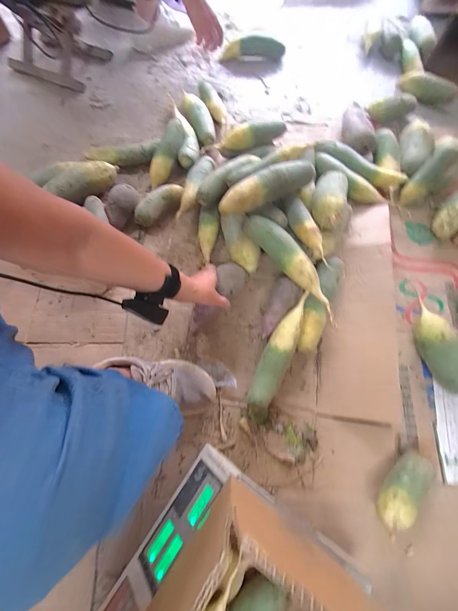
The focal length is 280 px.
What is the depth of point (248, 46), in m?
0.898
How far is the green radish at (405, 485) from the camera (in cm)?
49.4
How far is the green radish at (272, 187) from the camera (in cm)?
60.4
